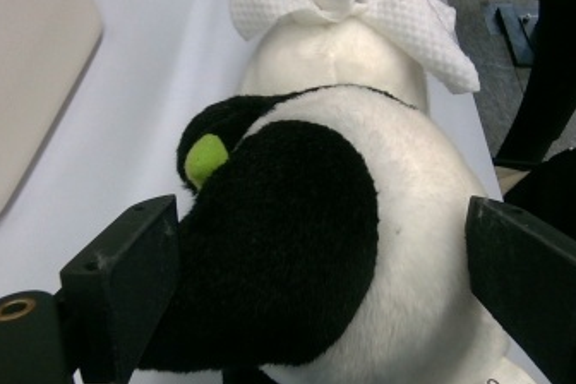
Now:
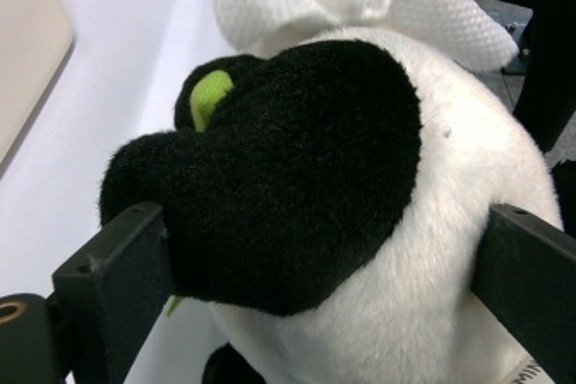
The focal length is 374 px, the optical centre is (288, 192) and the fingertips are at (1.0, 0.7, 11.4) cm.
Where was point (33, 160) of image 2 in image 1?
[68, 141]
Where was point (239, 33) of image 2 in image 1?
[246, 26]
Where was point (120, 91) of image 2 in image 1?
[145, 79]
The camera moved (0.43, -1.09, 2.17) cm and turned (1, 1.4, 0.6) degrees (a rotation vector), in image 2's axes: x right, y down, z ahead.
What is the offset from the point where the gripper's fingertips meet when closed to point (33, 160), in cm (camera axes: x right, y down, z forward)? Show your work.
Same point in image 1: (68, 141)
Lens distortion: small
With the camera's turn undone = (68, 141) rotated by (-1, -1.4, -0.6) degrees = (56, 149)
Disparity in x = 56 - 33 = 23 px
Pixels from centre = 56 - 288 = -232 px
Depth = (focal length * move right - pixels from centre * move ahead) / disparity = (374 * 0.43 - (-232) * 2.17) / 23 = (160.82 - (-503.44)) / 23 = 664.26 / 23 = 28.9 cm
Right of the camera: about -19.9 cm
Down from the camera: about -2.5 cm
From the fingertips = (right, down, depth) - fingertips = (-19.9, -2.5, 28.9) - (1.0, 0.7, 11.4) = (-20.9, -3.2, 17.5) cm
If I closed now, would that point be between the fingertips? no
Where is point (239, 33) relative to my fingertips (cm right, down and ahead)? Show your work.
Same point in image 1: (246, 26)
Lens distortion: small
With the camera's turn undone = (246, 26) rotated by (-1, -1.4, -0.6) degrees = (235, 34)
Disparity in x = 235 - 239 = -4 px, too small to triangulate
Estimated depth: about 13.7 cm
Right of the camera = (x - centre x) * depth / focal length = (239 - 288) * 13.7 / 374 = -1.8 cm
Down from the camera = (y - centre y) * depth / focal length = (33 - 192) * 13.7 / 374 = -5.8 cm
From the fingertips = (right, down, depth) - fingertips = (-1.8, -5.8, 13.7) - (1.0, 0.7, 11.4) = (-2.8, -6.5, 2.3) cm
If I closed now, would that point be between the fingertips? no
